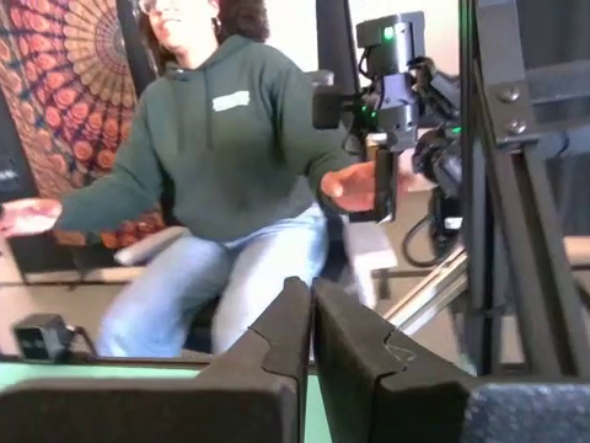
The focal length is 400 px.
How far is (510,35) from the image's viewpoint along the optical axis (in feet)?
0.704

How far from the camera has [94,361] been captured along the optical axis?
410 millimetres

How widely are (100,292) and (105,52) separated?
1.440m

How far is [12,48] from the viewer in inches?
80.28

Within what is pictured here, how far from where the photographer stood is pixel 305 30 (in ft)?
4.887

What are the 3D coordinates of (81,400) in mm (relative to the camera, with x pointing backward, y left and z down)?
(-34, 19, 16)

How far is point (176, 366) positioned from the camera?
38.6cm

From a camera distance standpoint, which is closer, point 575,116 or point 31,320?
point 575,116

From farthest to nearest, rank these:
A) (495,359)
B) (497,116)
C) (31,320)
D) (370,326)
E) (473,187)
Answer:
(31,320)
(495,359)
(473,187)
(497,116)
(370,326)

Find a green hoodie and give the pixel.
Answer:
(234, 137)

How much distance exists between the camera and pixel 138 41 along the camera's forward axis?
6.175 ft

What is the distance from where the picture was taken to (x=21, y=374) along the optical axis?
40.1cm

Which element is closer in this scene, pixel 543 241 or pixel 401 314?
pixel 543 241

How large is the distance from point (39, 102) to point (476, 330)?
2507 millimetres

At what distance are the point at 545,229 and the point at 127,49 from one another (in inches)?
84.16

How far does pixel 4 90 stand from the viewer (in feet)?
7.106

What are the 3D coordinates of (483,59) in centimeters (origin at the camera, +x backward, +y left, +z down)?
(-21.7, -10.0, -8.6)

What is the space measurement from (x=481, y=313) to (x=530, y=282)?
0.371 feet
